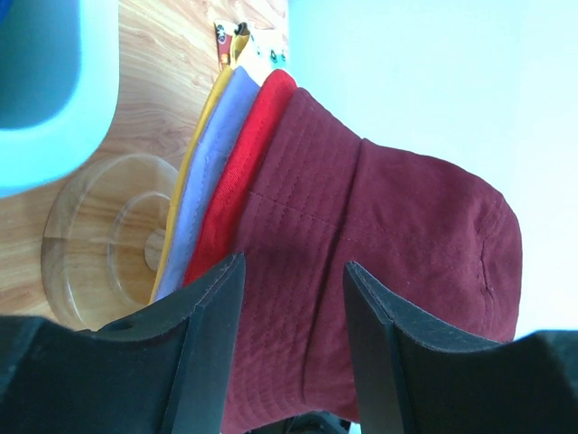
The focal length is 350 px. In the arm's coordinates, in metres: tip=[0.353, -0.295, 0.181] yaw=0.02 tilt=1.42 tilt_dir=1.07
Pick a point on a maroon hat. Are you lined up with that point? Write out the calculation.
Maroon hat: pixel (336, 198)
Where the gripper would land if lowered straight down: (190, 262)
Error right in the picture ≈ 0.022 m
Error up in the picture ≈ 0.033 m
Picture right, in the arm's axes = (cos(yaw), sin(yaw)) = (cos(0.02), sin(0.02)) = (1.000, 0.020)
Picture up, in the arm's axes = (-sin(yaw), cos(yaw)) = (-0.020, 1.000)
Move = error right * picture right + error up * picture up = 0.022 * (1.000, 0.020) + 0.033 * (-0.020, 1.000) = (0.021, 0.033) m
Target = tip + move = (0.353, -0.295) + (0.021, 0.033) = (0.374, -0.262) m
Distance to move = sqrt(0.021^2 + 0.033^2) = 0.039 m
Lined up (within 0.02 m)? 0.039 >= 0.02, so no
